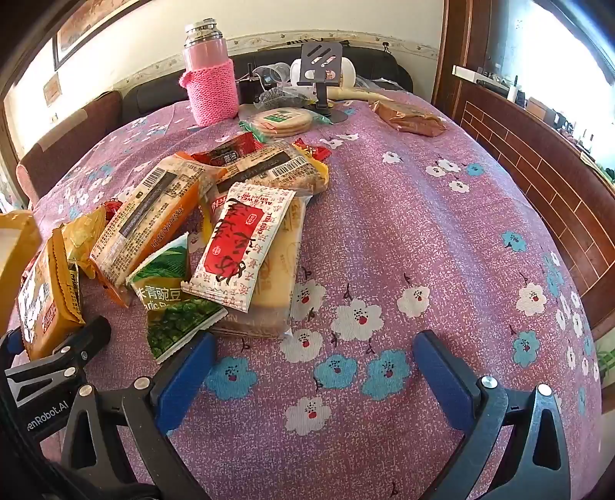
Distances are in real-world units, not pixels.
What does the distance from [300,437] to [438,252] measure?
13.2 centimetres

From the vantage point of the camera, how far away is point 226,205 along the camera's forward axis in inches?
4.89

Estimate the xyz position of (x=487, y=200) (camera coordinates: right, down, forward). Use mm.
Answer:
(157, -58, 165)

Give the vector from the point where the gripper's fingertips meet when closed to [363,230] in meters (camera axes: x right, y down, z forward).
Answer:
(0.033, -0.059, 0.027)

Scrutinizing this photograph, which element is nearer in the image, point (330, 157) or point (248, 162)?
point (248, 162)

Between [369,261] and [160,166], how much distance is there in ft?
0.593

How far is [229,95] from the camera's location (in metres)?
0.284

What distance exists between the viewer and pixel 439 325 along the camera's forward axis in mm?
112

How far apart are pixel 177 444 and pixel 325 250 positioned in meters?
0.143

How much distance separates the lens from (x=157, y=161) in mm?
228

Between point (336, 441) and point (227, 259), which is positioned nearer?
point (336, 441)

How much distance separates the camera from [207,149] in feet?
0.806

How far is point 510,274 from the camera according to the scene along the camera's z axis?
122mm

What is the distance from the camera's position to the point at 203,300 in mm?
108

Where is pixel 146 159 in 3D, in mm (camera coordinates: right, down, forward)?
(-237, -149, 247)

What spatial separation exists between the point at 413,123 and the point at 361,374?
29.8 centimetres

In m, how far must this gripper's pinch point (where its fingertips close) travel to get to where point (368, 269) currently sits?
0.047

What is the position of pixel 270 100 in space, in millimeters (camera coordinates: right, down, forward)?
(-68, -253, 296)

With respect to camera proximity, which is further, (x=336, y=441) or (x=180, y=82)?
(x=180, y=82)

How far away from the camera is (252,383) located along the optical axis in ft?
0.334

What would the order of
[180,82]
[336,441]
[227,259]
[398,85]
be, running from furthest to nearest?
[398,85]
[180,82]
[227,259]
[336,441]

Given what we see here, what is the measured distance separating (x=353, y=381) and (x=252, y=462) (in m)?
0.063

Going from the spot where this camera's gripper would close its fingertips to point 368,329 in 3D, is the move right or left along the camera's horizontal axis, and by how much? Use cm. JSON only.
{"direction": "right", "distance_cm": 2.7}

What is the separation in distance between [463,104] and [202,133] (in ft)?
4.125

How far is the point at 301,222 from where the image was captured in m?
0.131

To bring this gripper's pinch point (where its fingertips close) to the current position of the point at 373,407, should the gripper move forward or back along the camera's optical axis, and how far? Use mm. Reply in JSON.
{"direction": "back", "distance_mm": 36}

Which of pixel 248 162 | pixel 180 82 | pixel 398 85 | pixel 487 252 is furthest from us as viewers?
pixel 398 85
